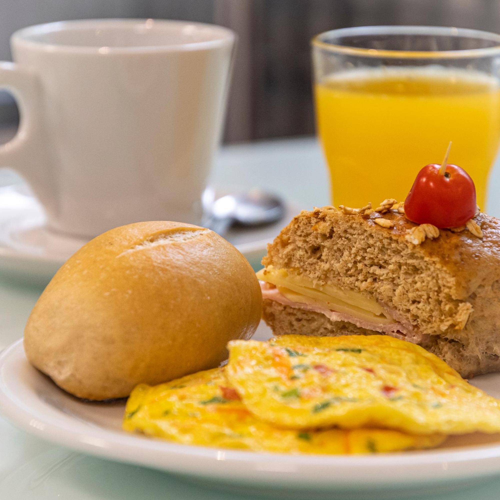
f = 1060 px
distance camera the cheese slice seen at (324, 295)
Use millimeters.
407
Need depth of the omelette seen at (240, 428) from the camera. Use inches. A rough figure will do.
13
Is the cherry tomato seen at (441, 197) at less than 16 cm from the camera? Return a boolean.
False
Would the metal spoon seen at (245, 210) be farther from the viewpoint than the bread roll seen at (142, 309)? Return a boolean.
True
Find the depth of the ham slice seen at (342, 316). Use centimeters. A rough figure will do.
40
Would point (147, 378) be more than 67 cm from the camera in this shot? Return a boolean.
False
